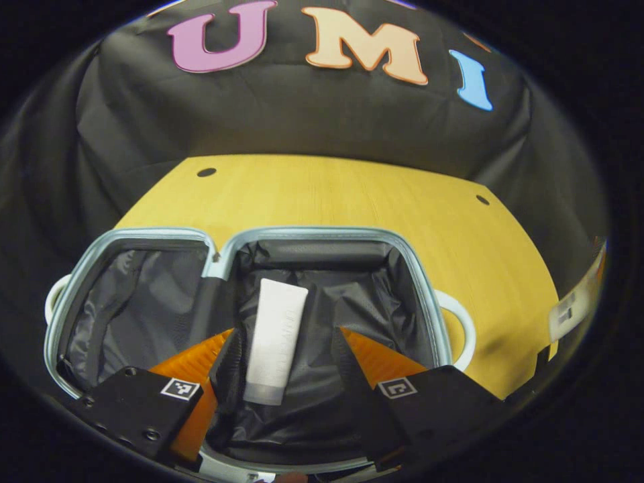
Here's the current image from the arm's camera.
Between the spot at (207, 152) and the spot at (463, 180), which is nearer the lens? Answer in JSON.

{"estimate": "spot at (207, 152)"}

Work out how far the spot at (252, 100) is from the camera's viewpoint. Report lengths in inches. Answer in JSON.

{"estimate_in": 17}

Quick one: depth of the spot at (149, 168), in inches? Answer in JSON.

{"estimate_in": 21}

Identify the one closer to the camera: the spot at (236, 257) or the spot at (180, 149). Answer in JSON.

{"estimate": "spot at (236, 257)"}

